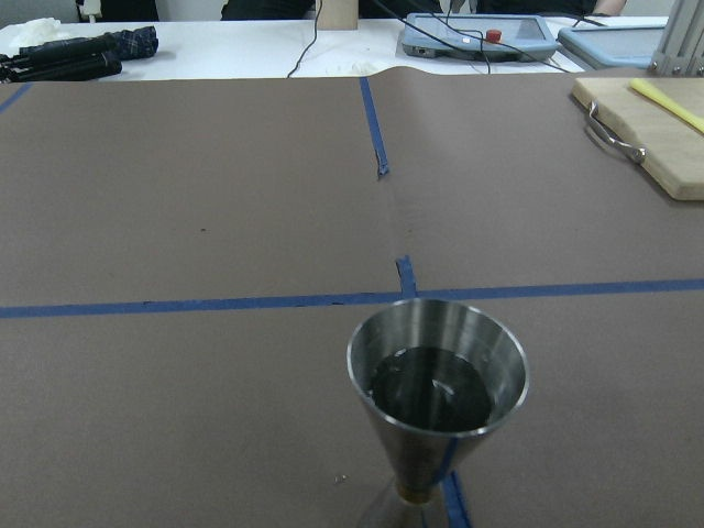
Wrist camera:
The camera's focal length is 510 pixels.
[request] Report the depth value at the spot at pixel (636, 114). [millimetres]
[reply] 479 mm.
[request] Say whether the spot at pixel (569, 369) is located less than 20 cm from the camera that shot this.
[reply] Nope.
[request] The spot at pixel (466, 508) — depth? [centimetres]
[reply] 22.0 cm.
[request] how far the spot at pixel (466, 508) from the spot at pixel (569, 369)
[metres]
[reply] 0.101 m.
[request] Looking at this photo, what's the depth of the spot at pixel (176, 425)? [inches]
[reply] 9.8 in.
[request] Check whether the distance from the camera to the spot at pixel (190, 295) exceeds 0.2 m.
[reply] Yep.
